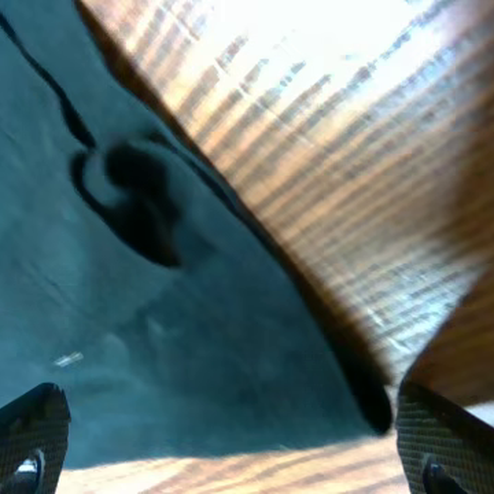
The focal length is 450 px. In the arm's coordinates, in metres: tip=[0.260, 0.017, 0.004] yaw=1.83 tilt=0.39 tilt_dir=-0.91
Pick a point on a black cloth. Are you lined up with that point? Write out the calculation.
Black cloth: pixel (30, 253)
Going straight down, the gripper lands at: (252, 362)
Offset right in the picture ≈ -0.062 m
Offset up in the picture ≈ 0.015 m
Picture right, in the arm's axes = (cos(yaw), sin(yaw)) = (cos(1.83), sin(1.83)) = (-0.256, 0.967)
Picture up, in the arm's axes = (-sin(yaw), cos(yaw)) = (-0.967, -0.256)
Move = offset right × picture right + offset up × picture up = -0.062 × (-0.256, 0.967) + 0.015 × (-0.967, -0.256) = (0.001, -0.064) m
Target = tip + move = (0.260, 0.017) + (0.001, -0.064) = (0.261, -0.047) m
Length of the move = √(0.001² + (-0.064)²) = 0.064 m
Lined up (within 0.02 m)? 0.064 ≥ 0.02, so no
